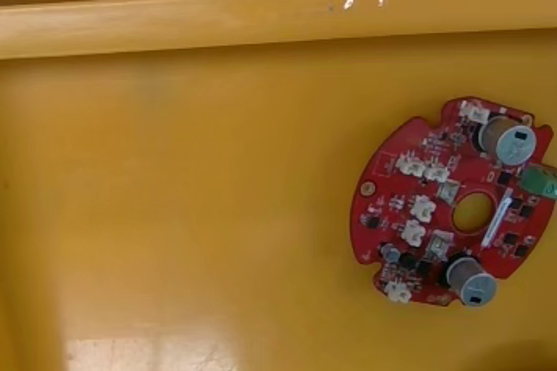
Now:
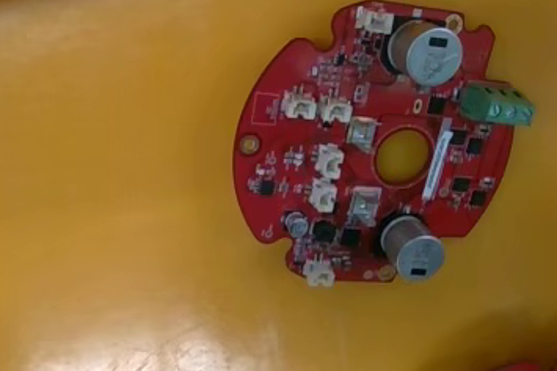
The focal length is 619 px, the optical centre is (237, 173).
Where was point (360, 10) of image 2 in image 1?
[464, 103]
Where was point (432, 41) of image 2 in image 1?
[516, 135]
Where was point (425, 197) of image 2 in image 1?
[483, 245]
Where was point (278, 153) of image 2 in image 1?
[386, 198]
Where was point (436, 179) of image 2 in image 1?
[494, 233]
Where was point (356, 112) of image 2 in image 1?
[449, 175]
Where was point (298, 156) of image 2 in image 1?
[400, 202]
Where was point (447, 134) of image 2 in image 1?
[508, 200]
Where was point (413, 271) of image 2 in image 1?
[472, 298]
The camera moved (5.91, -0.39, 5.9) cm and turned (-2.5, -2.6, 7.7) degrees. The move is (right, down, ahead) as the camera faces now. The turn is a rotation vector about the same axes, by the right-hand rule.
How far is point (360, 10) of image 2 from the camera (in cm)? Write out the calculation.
Same point in image 1: (464, 103)
Lens distortion: small
Without the rotation = (464, 103) rotated by (2.5, 2.6, -7.7) degrees = (484, 42)
Parallax in x = 484 − 360 = 124 px
Pixels from centre = 484 − 237 = 247 px
Depth = (focal length × move right − pixels from centre × move ahead) / parallax = (619 × 5.91 − 247 × 5.9) / 124 = (3658.29 − 1457.3) / 124 = 2200.99 / 124 = 17.7 cm
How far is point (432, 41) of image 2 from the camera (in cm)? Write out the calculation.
Same point in image 1: (516, 135)
Lens distortion: small
Without the rotation = (516, 135) rotated by (2.5, 2.6, -7.7) degrees = (542, 67)
Parallax in x = 542 − 432 = 110 px
Pixels from centre = 542 − 237 = 305 px
Depth = (focal length × move right − pixels from centre × move ahead) / parallax = (619 × 5.91 − 305 × 5.9) / 110 = (3658.29 − 1799.5) / 110 = 1858.79 / 110 = 16.9 cm
